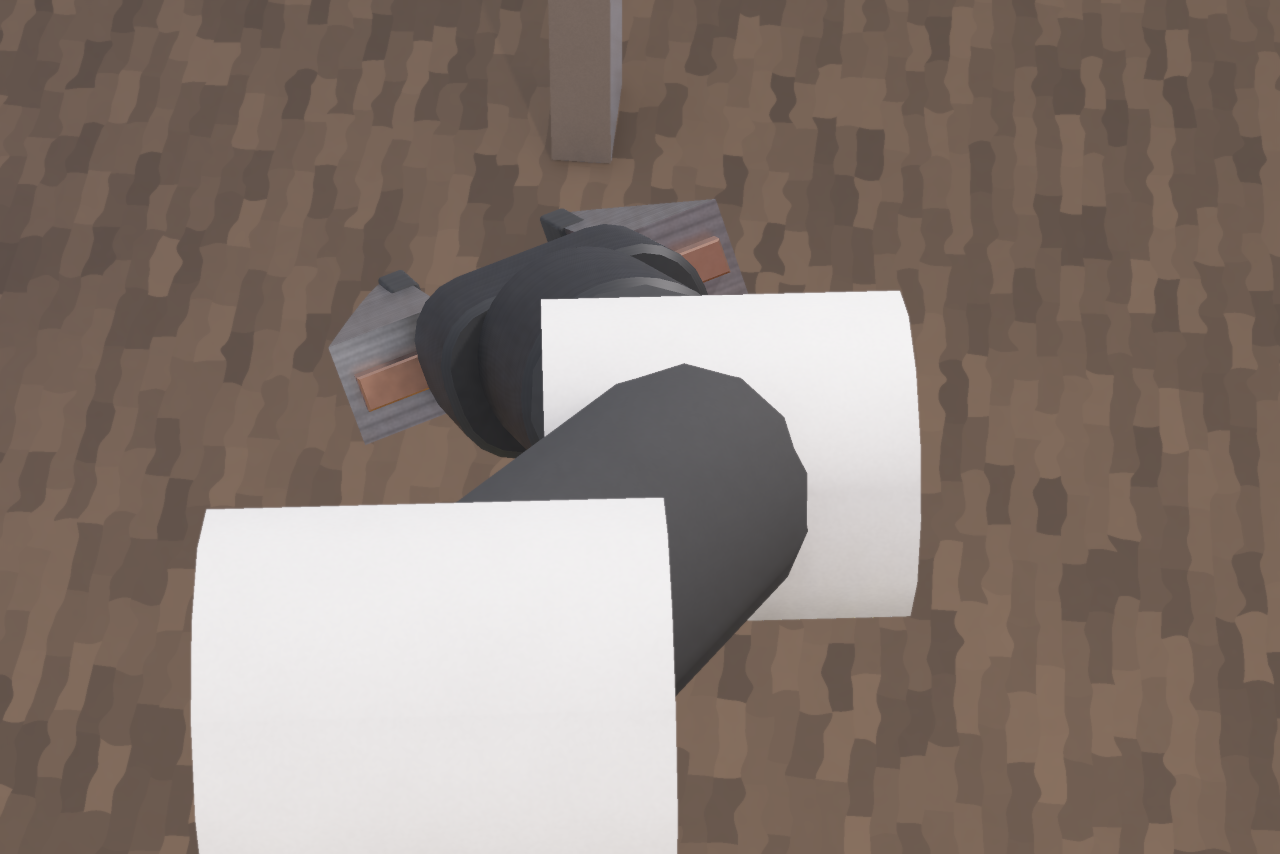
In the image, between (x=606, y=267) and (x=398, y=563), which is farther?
(x=606, y=267)

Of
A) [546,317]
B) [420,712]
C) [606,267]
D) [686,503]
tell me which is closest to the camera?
[420,712]

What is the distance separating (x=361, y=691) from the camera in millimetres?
403

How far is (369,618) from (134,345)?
1.994 metres

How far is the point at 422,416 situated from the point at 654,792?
1.056ft

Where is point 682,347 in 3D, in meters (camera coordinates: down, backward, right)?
(-0.013, -0.525, 0.007)

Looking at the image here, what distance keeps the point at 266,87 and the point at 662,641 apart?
2.208m

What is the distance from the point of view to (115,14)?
2.633 meters

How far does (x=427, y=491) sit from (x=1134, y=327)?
0.559 m

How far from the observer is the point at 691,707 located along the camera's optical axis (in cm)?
213.3

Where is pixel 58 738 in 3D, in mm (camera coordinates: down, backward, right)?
(211, -2113, -394)

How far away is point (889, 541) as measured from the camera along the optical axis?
0.522 m

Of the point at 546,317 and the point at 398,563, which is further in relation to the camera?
the point at 546,317

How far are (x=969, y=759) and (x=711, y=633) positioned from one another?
165.4 centimetres

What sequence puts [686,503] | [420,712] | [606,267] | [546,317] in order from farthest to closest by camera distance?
[606,267] > [546,317] > [686,503] > [420,712]

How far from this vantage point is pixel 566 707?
40.3 centimetres

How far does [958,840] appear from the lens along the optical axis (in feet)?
6.753

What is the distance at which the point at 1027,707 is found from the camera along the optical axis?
2.134 metres

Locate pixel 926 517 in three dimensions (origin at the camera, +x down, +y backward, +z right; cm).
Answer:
(6.5, -225.2, 20.7)

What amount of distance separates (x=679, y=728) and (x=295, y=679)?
1.728 metres

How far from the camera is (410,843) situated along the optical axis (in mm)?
407

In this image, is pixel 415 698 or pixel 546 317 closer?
pixel 415 698

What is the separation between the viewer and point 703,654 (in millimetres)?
478
